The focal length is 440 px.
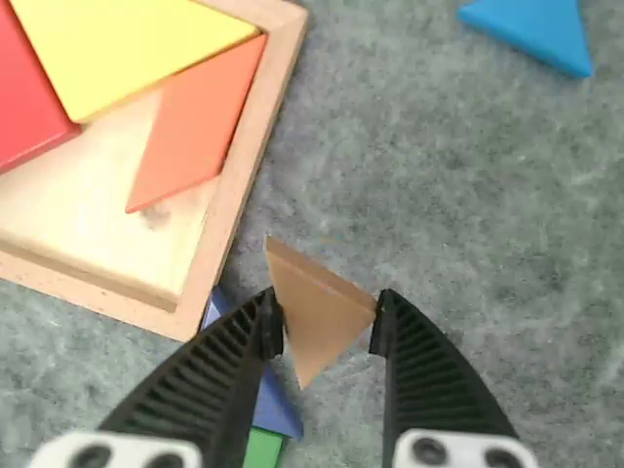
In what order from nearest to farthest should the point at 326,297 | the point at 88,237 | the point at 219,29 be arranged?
the point at 326,297 → the point at 219,29 → the point at 88,237

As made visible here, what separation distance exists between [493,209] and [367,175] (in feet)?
0.15

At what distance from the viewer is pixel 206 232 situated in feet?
0.51

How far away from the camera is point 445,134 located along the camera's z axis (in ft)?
0.51

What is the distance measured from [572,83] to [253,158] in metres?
0.11

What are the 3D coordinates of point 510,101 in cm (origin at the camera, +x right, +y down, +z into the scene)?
(7.0, -4.4, 15.4)

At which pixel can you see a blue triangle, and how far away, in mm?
(535, 29), 142 mm

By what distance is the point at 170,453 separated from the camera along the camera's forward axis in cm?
7.3

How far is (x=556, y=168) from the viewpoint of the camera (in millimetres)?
157

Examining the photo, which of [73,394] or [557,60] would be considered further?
[73,394]

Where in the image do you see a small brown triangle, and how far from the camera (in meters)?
(317,307), 0.119 meters

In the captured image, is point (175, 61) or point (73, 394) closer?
point (175, 61)

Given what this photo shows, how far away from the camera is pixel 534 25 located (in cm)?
14.1

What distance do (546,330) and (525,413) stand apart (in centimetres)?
3.5

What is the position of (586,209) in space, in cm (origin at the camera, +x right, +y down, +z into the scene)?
(10.0, -0.7, 15.9)

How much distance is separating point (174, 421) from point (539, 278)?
0.14 meters

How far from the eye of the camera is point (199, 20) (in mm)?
143

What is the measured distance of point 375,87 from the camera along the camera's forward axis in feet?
0.51

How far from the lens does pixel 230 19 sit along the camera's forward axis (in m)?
0.14
